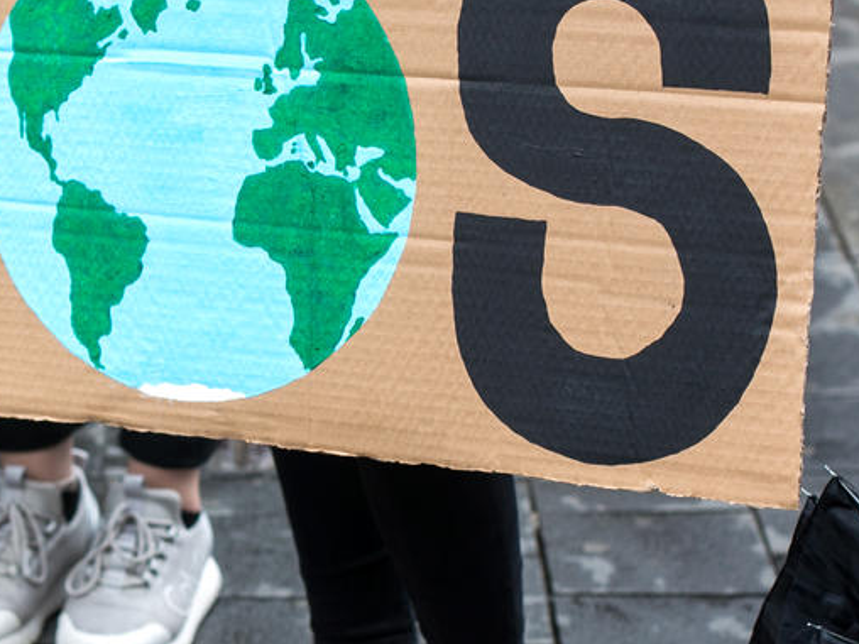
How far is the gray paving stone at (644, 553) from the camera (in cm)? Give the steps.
Endpoints: (547, 551), (766, 551)
Physical size ≈ 31.1 cm
Size in pixels = 766 - 547 = 219 px
Focal length ≈ 1990 px
Distance from the camera = focal length × physical size / size in pixels = 1990 × 31.1 / 219 = 282.6 cm
